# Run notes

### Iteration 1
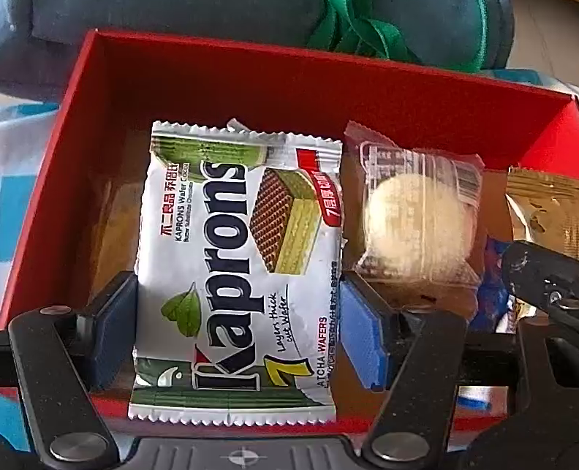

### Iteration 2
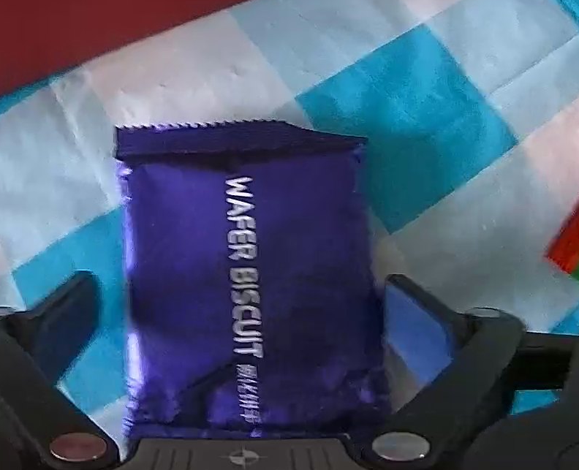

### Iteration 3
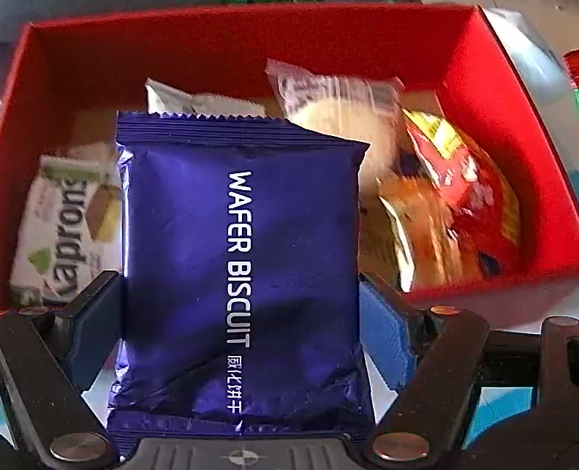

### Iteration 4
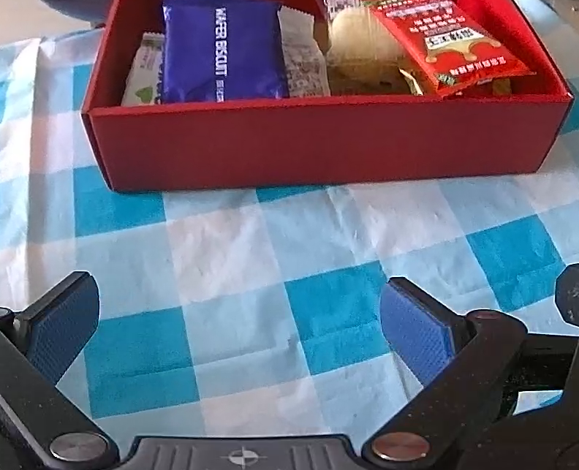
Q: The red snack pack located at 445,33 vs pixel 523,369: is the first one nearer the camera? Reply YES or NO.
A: NO
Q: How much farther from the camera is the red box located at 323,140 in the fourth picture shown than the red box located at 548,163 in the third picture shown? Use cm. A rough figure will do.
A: 4 cm
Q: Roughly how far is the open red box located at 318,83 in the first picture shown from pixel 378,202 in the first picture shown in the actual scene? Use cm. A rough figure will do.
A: 7 cm
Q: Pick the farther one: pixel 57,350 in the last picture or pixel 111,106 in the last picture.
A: pixel 111,106 in the last picture
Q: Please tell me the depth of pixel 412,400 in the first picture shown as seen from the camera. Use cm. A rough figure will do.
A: 8 cm
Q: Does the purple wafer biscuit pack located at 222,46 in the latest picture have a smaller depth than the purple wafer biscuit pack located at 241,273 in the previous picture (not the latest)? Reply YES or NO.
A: NO
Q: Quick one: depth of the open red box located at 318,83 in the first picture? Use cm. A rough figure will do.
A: 28 cm
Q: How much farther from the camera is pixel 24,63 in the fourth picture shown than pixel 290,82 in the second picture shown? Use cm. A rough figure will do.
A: 21 cm
